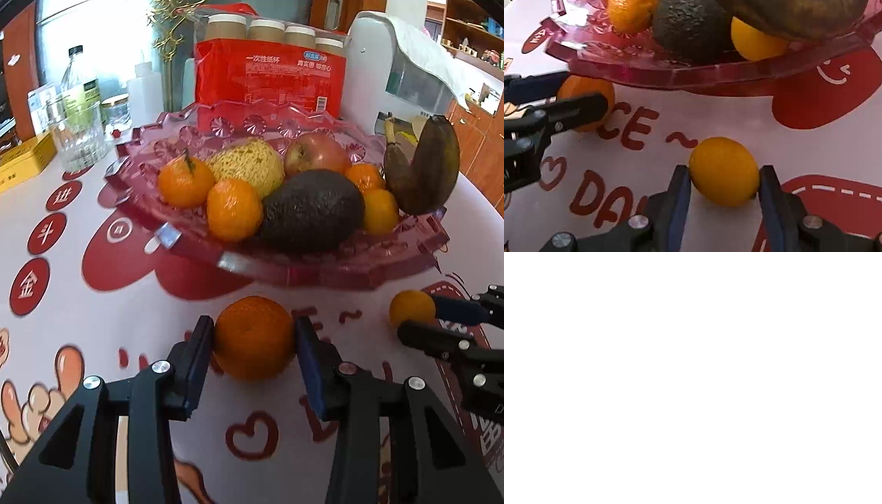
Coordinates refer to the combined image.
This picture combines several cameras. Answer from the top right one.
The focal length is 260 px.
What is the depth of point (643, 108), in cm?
17.8
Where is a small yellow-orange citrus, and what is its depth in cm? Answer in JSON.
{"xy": [724, 170], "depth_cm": 10.7}
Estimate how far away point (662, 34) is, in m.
0.15
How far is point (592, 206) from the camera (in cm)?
13.8
